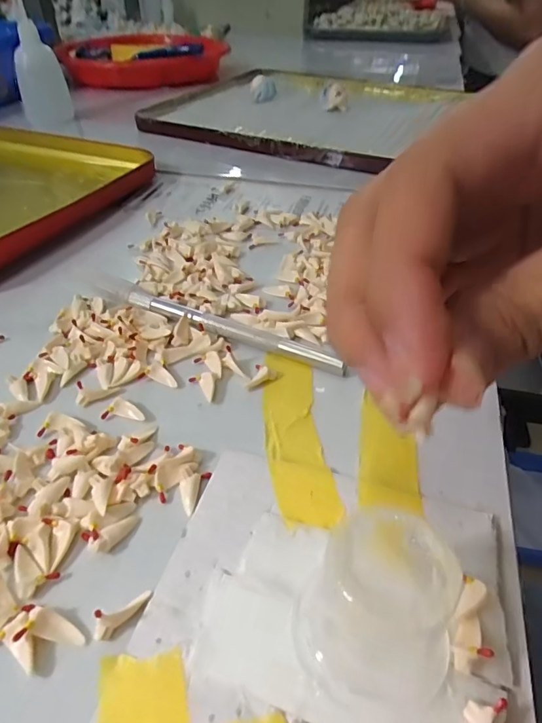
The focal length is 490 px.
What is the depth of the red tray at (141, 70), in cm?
63.3
